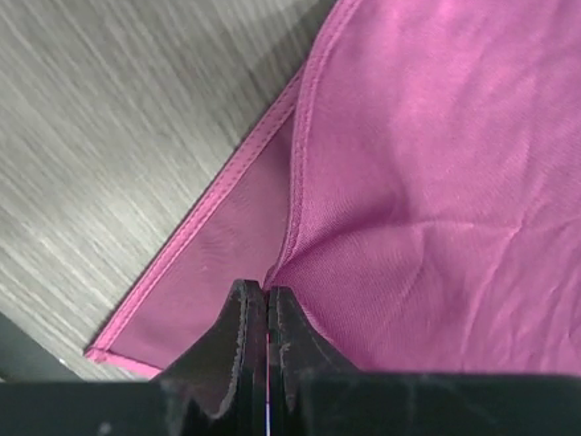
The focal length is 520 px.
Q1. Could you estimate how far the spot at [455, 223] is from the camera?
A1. roughly 24.6cm

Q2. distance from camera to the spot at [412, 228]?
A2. roughly 23.8cm

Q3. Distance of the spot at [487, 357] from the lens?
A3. roughly 29.5cm

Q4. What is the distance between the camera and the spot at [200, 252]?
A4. roughly 21.9cm

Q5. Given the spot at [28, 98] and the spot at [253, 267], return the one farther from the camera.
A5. the spot at [253, 267]

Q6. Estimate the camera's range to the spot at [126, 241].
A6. roughly 20.6cm

